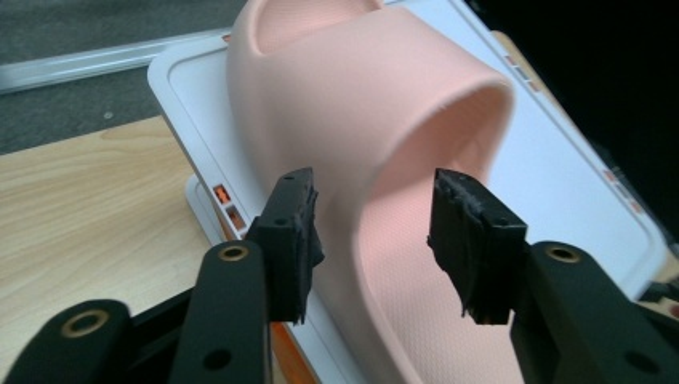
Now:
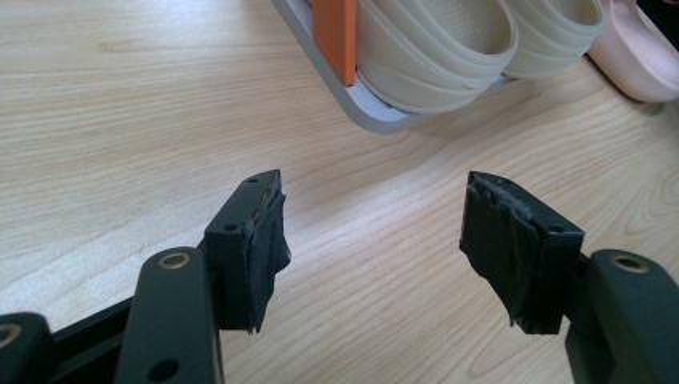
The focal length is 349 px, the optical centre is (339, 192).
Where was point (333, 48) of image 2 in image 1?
out of view
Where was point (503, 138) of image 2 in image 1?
out of view
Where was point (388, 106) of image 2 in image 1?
out of view
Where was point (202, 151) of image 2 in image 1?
out of view
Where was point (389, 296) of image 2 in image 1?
out of view
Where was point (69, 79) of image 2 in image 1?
out of view
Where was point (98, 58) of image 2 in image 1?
out of view
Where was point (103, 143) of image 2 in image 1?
out of view
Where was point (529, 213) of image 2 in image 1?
on the gripper
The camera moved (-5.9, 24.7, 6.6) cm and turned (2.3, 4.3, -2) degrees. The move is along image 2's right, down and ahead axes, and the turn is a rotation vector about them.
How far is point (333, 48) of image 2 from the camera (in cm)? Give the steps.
Same point in image 1: out of view, so can't triangulate
Estimated depth ≈ 19.6 cm
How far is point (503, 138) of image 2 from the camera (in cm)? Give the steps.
Same point in image 1: out of view, so can't triangulate
Estimated depth ≈ 25.4 cm
